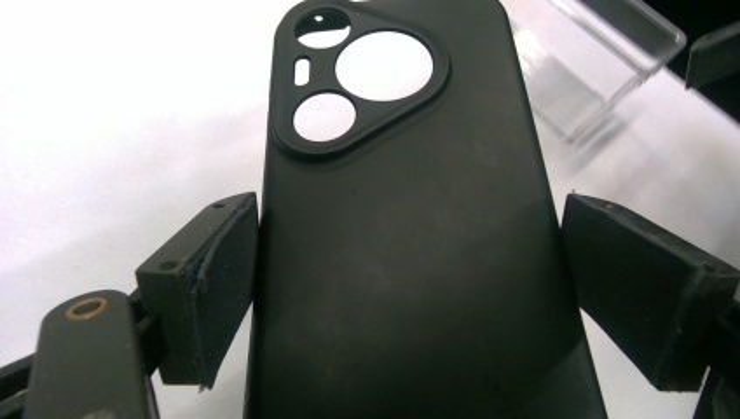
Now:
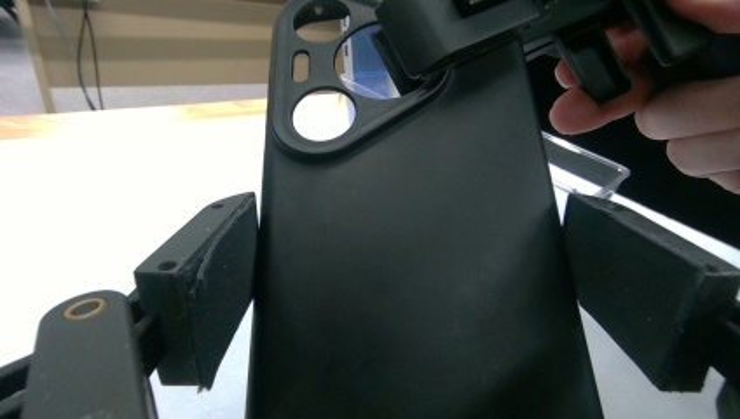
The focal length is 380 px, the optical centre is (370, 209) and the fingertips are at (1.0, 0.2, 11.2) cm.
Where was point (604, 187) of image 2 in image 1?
[655, 60]
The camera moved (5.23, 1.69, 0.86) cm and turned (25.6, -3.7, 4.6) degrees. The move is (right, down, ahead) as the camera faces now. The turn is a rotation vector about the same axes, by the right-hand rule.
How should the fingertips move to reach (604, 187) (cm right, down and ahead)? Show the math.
In image 1: (655, 60)
Lens distortion: small
Without the rotation = (655, 60) rotated by (-25.6, 3.7, -4.6) degrees = (664, 212)
Parallax in x = 664 - 604 = 60 px
Pixels from centre = 664 - 370 = 294 px
Depth = (focal length * move right - pixels from centre * move ahead) / parallax = (380 * 5.23 - 294 * 0.86) / 60 = (1987.4 - 252.84) / 60 = 1734.56 / 60 = 28.9 cm
Right of the camera ≈ 18.0 cm
Down from the camera ≈ -1.7 cm
Offset = (right, down, depth) - fingertips = (18.0, -1.7, 28.9) - (1.0, 0.2, 11.2) = (17.0, -1.9, 17.7) cm
If I closed now, would that point be between the fingertips? no
